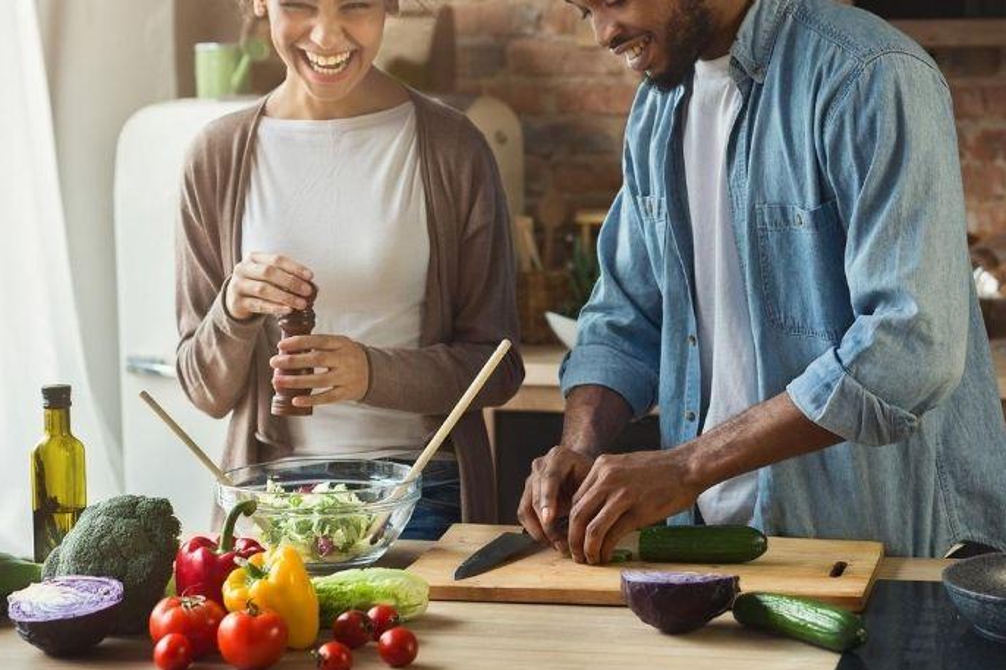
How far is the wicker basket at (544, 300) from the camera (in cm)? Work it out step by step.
Edge pixels: (544, 269), (544, 345)
Physical size parallel to the image plane ≈ 16.7 cm
Size in the image = 345 − 269 = 76 px
Focal length ≈ 1680 px
Distance from the camera = focal length × physical size ÷ size in the image = 1680 × 16.7 ÷ 76 = 369.2 cm
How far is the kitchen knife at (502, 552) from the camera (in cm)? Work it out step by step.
Edge pixels: (452, 576), (540, 541)
Physical size parallel to the image plane ≈ 10.8 cm
Size in the image = √((540 − 452)² + (576 − 541)²) = 95 px
Distance from the camera = focal length × physical size ÷ size in the image = 1680 × 10.8 ÷ 95 = 191.0 cm
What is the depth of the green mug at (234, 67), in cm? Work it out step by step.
Edge pixels: (193, 57), (265, 57)
Physical size parallel to the image plane ≈ 16.3 cm
Size in the image = 265 − 193 = 72 px
Distance from the camera = focal length × physical size ÷ size in the image = 1680 × 16.3 ÷ 72 = 380.3 cm
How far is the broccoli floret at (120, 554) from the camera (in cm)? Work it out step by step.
Edge pixels: (43, 579), (173, 506)
Physical size parallel to the image plane ≈ 15.8 cm
Size in the image = √((173 − 43)² + (579 − 506)²) = 149 px
Distance from the camera = focal length × physical size ÷ size in the image = 1680 × 15.8 ÷ 149 = 178.1 cm
